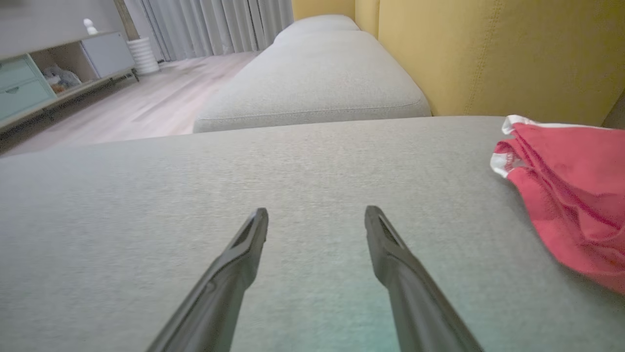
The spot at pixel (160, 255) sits 18.0 cm from the camera.
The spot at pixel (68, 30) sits 207.6 cm from the camera.
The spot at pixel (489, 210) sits 19.1 cm from the camera.
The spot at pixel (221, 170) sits 26.2 cm from the camera.
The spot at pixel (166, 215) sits 21.2 cm from the camera.
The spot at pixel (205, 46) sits 321.1 cm from the camera.
